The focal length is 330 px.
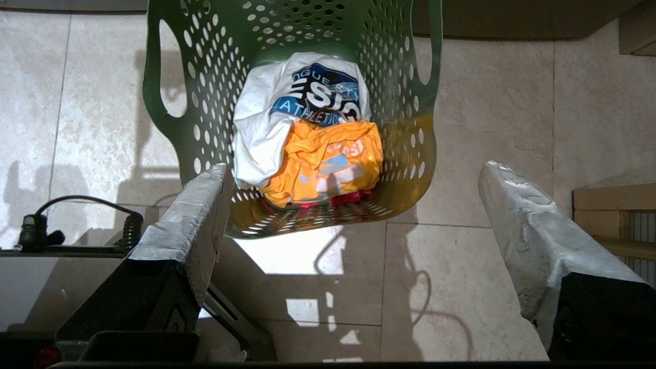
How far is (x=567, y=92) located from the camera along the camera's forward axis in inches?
26.13

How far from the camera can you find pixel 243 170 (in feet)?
1.587

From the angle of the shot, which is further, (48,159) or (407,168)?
(48,159)

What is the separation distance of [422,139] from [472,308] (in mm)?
421

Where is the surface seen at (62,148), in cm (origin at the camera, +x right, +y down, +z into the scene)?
(-52.8, -7.6, 65.2)

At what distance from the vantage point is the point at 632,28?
25.15 inches

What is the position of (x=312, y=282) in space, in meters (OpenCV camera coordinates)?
(-0.032, 0.186, 0.644)

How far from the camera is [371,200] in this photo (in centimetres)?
53.5

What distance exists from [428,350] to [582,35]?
26.97 inches

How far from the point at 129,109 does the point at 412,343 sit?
0.724 meters

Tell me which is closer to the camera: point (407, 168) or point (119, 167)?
point (407, 168)

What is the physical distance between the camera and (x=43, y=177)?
647 millimetres

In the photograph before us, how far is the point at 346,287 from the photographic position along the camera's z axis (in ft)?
2.114

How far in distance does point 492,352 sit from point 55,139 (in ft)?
3.126

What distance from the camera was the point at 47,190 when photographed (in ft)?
2.117

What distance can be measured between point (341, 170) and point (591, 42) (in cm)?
60.0

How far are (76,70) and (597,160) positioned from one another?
3.512 feet

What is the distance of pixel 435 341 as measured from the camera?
2.095ft

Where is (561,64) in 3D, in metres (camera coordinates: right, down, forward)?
(0.471, -0.248, 0.664)

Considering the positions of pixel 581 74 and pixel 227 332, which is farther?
pixel 581 74

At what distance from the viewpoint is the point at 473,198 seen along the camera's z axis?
655mm
